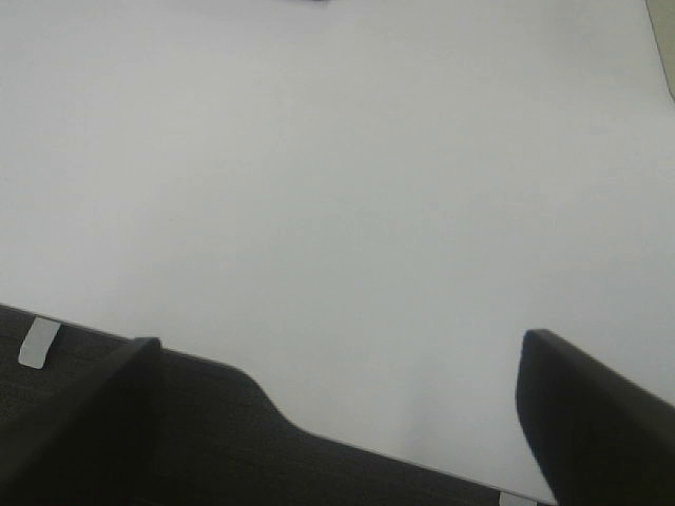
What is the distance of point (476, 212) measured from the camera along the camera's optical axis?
1.235ft

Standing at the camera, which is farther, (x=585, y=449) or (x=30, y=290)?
(x=30, y=290)

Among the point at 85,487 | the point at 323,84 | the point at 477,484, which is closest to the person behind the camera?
the point at 85,487

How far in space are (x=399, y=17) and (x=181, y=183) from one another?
0.765 ft

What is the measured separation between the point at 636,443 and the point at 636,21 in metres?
0.465

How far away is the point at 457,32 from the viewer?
44.5cm

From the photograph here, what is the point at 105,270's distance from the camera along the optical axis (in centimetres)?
37.0

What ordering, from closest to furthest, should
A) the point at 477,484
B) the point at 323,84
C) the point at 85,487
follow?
1. the point at 85,487
2. the point at 477,484
3. the point at 323,84

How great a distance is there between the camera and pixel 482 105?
1.357 ft

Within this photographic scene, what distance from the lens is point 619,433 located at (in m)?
0.083

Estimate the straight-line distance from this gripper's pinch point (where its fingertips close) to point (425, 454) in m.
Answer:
0.223

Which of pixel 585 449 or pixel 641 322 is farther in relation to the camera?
pixel 641 322

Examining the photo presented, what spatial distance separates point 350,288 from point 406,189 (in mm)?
86

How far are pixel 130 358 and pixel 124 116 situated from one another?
367 millimetres

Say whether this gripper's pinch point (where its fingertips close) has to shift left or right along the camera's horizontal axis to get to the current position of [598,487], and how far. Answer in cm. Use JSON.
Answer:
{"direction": "right", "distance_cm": 4.4}

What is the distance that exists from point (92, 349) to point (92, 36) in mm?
274

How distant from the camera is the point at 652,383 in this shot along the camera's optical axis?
1.066 ft

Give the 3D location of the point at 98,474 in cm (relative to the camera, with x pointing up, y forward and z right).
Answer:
(-4.0, 9.0, -4.0)

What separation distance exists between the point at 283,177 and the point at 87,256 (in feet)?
0.490

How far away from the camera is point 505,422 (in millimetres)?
318

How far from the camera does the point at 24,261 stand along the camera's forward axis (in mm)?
374

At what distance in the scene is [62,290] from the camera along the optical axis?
365 millimetres

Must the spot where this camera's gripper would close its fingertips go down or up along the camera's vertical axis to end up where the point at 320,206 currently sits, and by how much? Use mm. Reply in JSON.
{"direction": "up", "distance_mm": 52}

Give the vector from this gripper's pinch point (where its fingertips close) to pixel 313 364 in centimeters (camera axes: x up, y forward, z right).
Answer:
(-5.2, 21.8, -1.6)

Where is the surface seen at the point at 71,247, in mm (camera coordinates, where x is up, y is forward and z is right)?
(-9, 378, -189)

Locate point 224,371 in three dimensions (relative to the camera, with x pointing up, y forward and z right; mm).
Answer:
(-87, 336, -72)

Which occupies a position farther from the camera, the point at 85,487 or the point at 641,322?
the point at 641,322
